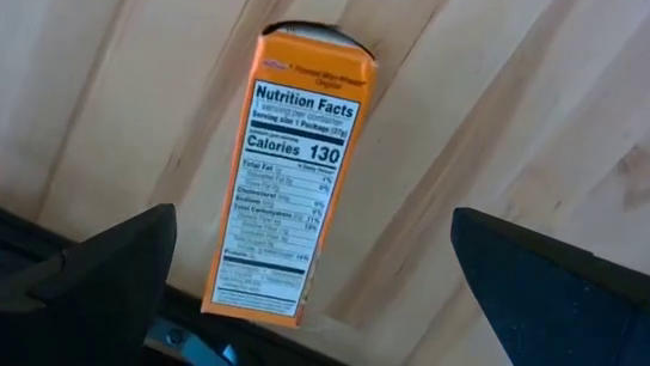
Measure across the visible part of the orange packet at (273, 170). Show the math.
True size ≈ 4.0 cm
Endpoints: (233, 162), (341, 184)
Apparent size = √((341 − 233)² + (184 − 162)²) = 110 px
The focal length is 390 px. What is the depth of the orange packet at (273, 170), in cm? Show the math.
Depth = focal length × true size / apparent size = 390 × 4.0 / 110 = 14.2 cm
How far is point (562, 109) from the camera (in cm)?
20.4
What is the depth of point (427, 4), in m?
0.189
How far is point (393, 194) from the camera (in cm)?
22.3
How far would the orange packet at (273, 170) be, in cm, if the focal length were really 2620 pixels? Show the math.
Depth = focal length × true size / apparent size = 2620 × 4.0 / 110 = 95.3 cm
